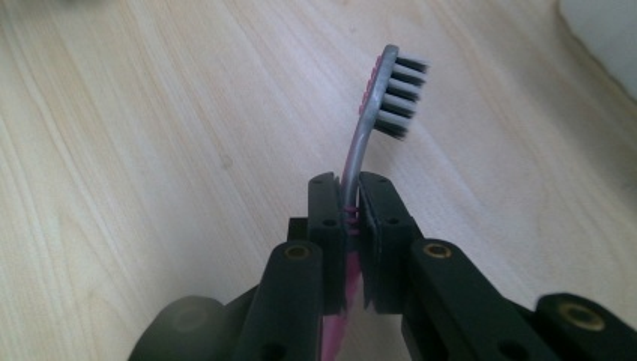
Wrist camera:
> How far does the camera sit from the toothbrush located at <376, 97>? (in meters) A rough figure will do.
It's roughly 0.10 m from the lens.
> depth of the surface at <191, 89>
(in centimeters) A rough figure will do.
The depth is 16 cm.
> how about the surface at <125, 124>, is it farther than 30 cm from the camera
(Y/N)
N.
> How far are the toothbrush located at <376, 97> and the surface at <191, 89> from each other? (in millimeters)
Roughly 101 mm.
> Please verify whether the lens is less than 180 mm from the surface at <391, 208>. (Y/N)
Y.
